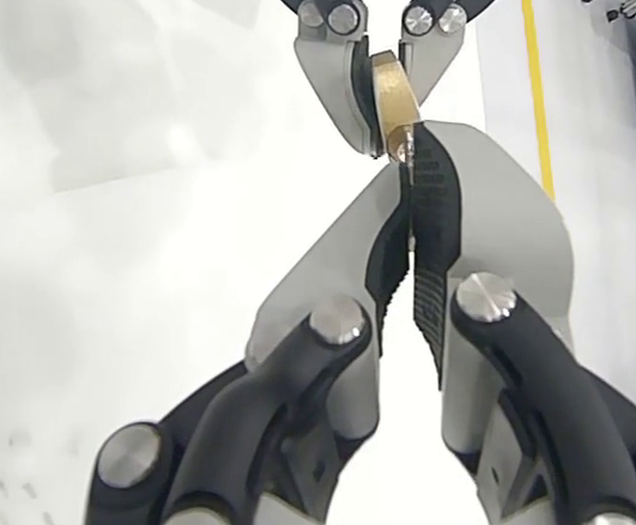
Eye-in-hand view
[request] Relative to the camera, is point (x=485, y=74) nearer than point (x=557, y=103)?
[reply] Yes
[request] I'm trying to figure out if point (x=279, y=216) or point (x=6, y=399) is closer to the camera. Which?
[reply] Pretty sure it's point (x=6, y=399).
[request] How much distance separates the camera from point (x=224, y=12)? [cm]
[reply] Looks like 32.0 centimetres.
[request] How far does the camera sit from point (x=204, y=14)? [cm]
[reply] The camera is 31.1 centimetres from point (x=204, y=14).
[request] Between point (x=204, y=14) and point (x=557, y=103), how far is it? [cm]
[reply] They're about 227.5 centimetres apart.
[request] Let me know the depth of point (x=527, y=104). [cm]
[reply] The camera is 207.3 centimetres from point (x=527, y=104).
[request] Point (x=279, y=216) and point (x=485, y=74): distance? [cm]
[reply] Best guess: 176.4 centimetres.
